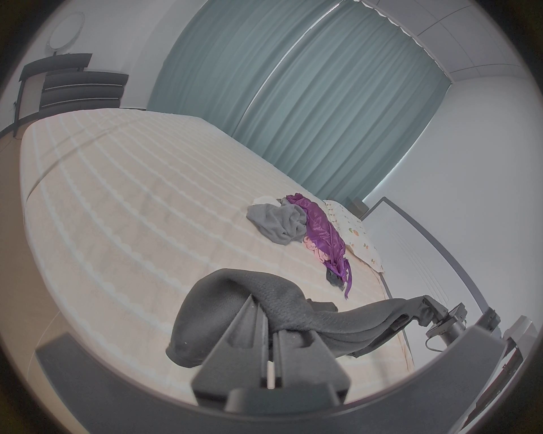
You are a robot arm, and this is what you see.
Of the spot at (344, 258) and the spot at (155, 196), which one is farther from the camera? The spot at (344, 258).
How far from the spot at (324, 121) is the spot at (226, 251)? 157.7 centimeters.
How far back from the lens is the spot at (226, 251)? 34.3 centimeters.
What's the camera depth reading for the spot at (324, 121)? 129.8 centimeters.
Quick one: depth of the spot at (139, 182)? 30.9 centimeters.
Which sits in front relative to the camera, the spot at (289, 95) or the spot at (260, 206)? The spot at (260, 206).
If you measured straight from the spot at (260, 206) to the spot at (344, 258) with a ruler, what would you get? 46.8 centimeters.
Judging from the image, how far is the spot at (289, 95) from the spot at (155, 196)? 158.4 centimeters.
